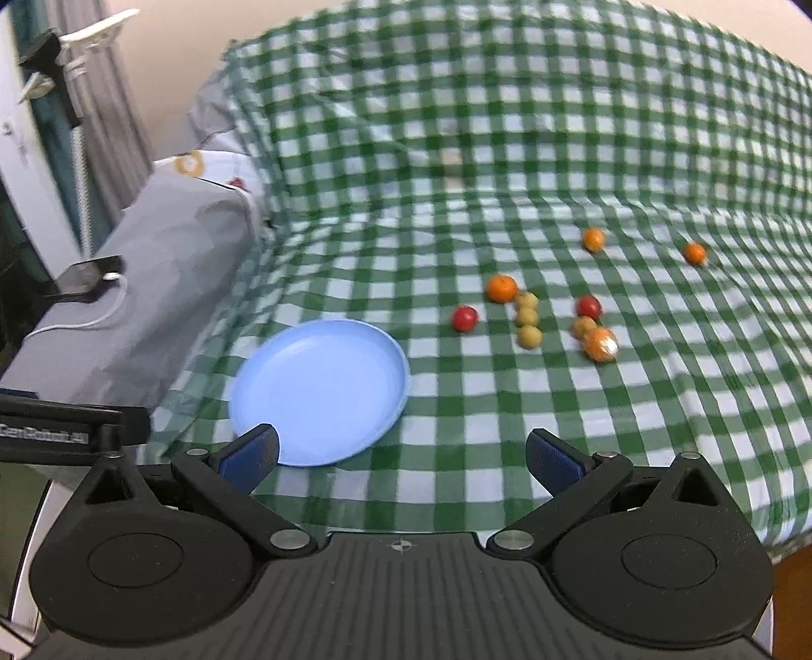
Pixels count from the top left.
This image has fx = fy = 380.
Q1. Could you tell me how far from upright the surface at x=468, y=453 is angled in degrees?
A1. 90

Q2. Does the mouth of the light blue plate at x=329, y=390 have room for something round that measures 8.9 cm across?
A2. yes

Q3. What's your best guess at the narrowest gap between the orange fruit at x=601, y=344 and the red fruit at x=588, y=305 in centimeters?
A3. 4.3

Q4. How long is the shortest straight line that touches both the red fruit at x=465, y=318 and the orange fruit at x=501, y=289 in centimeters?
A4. 4.1

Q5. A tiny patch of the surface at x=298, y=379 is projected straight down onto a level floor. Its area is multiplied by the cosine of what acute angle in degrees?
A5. 4

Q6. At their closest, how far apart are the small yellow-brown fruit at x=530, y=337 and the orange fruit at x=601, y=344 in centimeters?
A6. 5.0

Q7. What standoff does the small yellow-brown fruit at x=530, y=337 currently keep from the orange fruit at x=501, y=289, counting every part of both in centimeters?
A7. 6.3

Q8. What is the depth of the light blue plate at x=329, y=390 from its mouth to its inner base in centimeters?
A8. 2.0

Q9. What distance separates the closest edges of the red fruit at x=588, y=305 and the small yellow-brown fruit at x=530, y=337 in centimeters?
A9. 7.2

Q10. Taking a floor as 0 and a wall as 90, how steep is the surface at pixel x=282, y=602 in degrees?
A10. 38

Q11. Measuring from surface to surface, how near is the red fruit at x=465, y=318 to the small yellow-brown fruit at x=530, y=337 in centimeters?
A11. 5.3

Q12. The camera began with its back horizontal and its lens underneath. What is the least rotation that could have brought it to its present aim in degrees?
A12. 45

